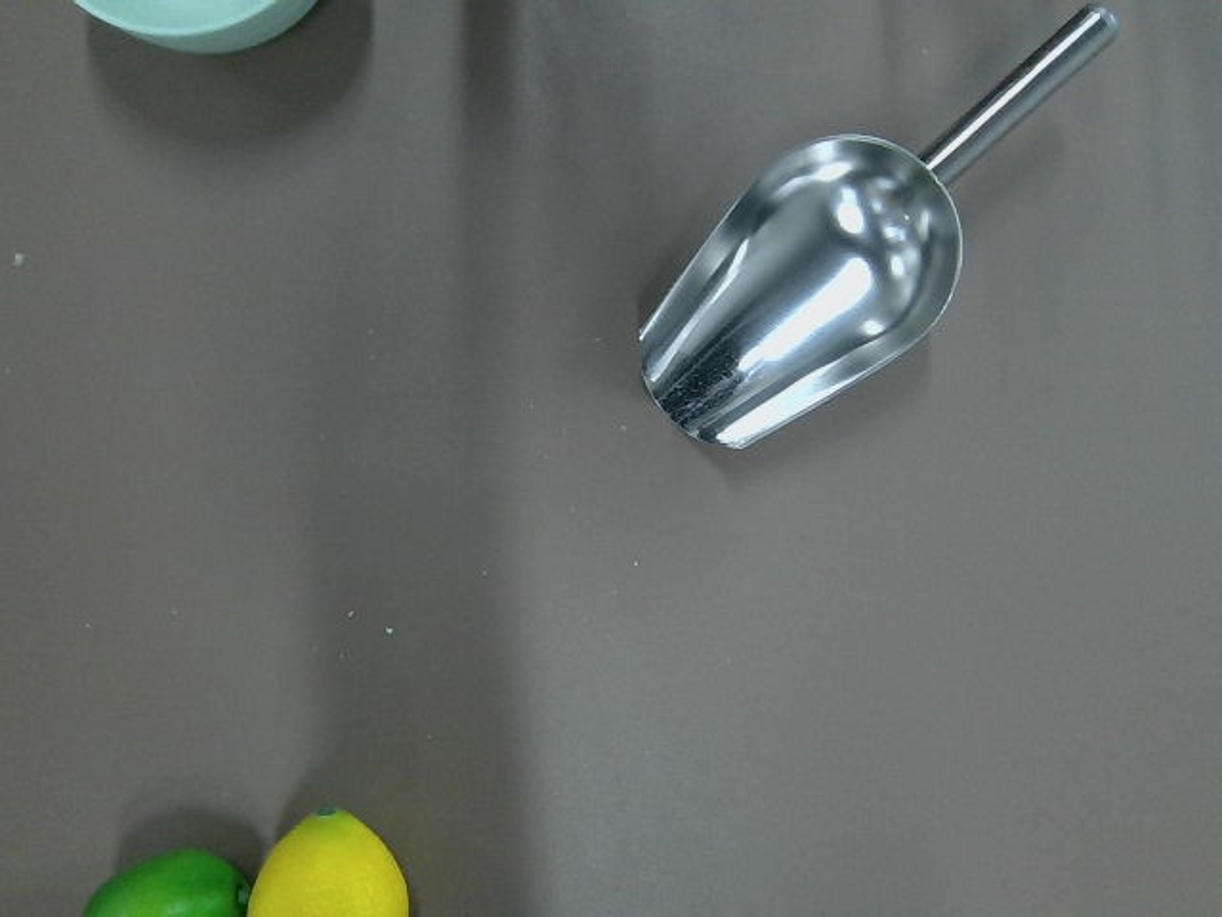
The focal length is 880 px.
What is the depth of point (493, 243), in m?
0.410
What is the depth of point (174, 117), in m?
0.413
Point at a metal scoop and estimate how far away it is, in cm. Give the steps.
Pixel: (825, 272)
Endpoints: (818, 142), (956, 280)
Apparent size = √((956 − 818)² + (280 − 142)²) = 195 px
Physical size ≈ 8.2 cm
Distance from the camera = focal length × physical size ÷ apparent size = 880 × 8.2 ÷ 195 = 37.0 cm
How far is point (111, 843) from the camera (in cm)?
40.6
